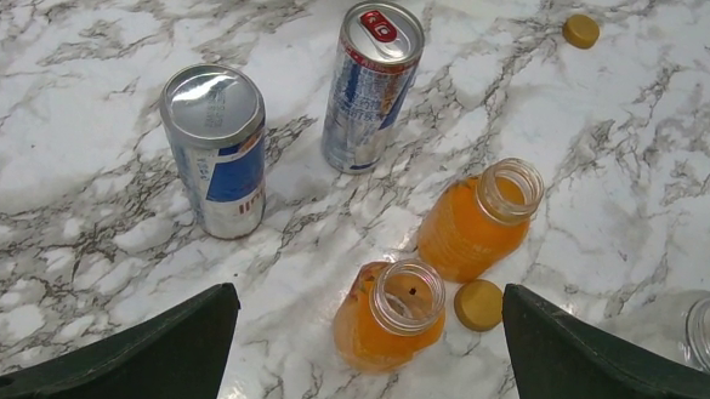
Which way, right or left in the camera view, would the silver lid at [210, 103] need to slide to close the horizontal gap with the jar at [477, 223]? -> right
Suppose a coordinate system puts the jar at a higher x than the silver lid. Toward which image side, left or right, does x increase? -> right
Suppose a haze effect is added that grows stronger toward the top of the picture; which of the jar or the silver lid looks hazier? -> the silver lid
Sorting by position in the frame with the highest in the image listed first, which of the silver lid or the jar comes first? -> the silver lid
